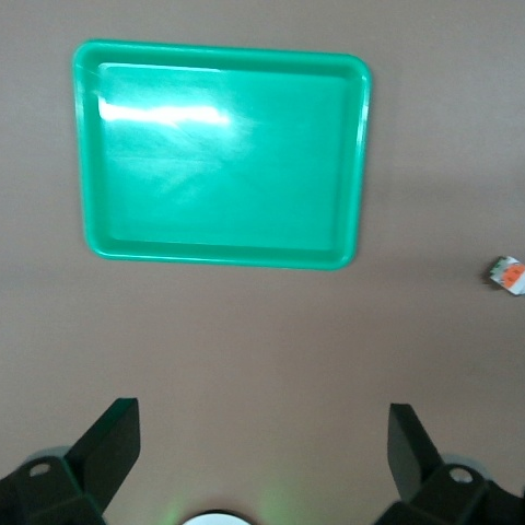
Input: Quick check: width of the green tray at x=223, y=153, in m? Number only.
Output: 0.341
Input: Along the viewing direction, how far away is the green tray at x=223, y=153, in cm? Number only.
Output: 52.3
